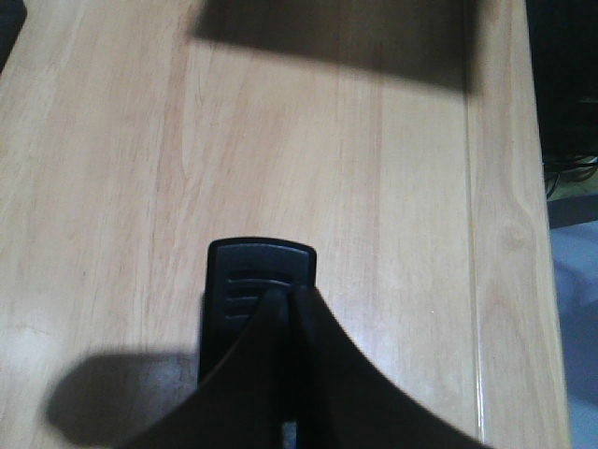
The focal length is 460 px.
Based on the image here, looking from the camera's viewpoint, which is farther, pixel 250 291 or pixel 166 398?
pixel 166 398

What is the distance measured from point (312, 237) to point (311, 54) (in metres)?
0.11

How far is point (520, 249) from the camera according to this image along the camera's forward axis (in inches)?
8.96

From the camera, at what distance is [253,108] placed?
24.7 cm

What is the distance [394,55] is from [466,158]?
0.240ft

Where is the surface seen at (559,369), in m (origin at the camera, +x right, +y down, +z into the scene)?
(0.120, 0.073, 0.208)

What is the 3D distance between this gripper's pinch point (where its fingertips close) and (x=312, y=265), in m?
0.02

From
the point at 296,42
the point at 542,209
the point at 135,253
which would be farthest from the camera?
the point at 296,42

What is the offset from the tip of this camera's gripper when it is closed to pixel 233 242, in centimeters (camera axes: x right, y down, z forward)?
(-1.5, -2.0, 0.5)

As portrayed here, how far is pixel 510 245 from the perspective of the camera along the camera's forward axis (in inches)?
8.98

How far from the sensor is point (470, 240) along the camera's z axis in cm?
22.7

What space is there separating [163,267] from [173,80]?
0.10 meters

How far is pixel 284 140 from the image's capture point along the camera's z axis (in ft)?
0.79

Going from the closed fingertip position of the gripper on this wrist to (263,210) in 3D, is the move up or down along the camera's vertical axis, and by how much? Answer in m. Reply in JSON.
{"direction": "up", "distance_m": 0.028}

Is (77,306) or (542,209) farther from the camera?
(542,209)

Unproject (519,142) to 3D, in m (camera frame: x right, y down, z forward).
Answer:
(0.124, -0.034, 0.250)

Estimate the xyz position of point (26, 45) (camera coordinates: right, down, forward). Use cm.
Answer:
(-14.1, -8.6, 25.2)

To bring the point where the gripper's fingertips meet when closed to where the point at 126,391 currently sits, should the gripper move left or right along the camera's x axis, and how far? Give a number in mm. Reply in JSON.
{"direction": "left", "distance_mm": 67}

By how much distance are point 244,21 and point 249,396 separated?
241mm

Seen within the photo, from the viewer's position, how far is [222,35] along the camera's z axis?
0.26 m

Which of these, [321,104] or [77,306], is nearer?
[77,306]

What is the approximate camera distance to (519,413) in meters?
0.20

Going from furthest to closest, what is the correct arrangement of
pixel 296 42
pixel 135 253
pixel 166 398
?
1. pixel 296 42
2. pixel 135 253
3. pixel 166 398

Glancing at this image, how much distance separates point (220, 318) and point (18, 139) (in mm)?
169

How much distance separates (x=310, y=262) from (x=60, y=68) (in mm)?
196

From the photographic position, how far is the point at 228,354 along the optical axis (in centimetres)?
8.5

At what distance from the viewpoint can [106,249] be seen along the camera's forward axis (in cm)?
21.4
